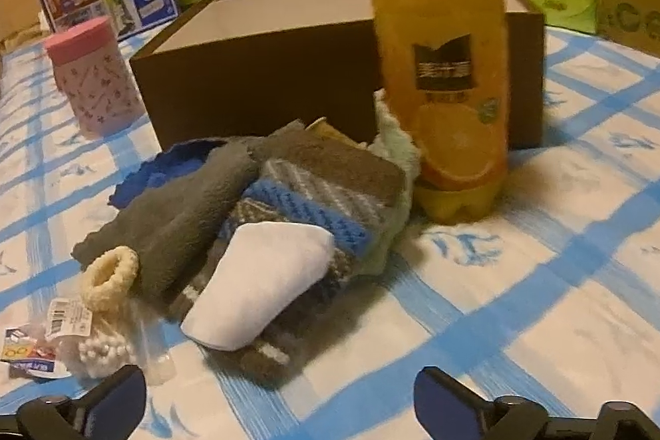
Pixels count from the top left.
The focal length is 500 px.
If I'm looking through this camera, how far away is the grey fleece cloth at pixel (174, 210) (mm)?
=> Roughly 330 millimetres.
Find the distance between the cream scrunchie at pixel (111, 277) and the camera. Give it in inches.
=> Roughly 11.8 inches.
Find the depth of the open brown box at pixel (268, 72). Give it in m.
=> Roughly 0.379 metres.
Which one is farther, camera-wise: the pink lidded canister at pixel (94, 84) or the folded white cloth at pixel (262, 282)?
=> The pink lidded canister.
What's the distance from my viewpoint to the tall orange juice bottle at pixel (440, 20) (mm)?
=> Roughly 252 millimetres.
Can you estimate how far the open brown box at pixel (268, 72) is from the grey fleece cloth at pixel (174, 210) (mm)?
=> Roughly 139 millimetres.
